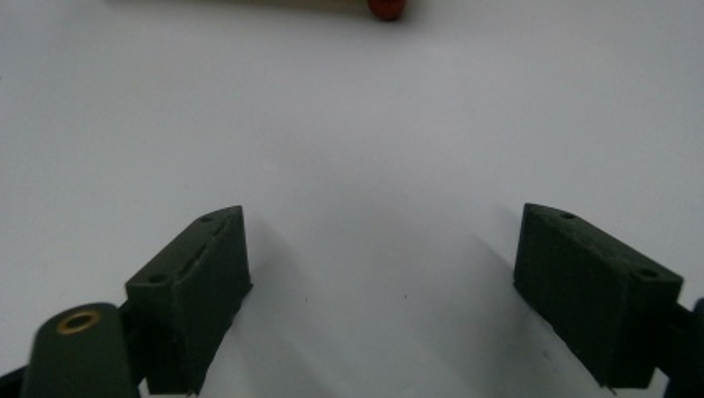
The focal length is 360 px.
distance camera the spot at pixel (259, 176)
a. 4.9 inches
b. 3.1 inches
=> a
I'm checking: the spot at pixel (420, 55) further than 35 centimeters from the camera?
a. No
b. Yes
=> a
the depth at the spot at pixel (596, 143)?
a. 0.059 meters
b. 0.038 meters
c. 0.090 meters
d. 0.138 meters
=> d
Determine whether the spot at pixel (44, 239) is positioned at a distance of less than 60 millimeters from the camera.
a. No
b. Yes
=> a
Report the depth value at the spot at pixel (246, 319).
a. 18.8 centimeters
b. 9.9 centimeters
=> b
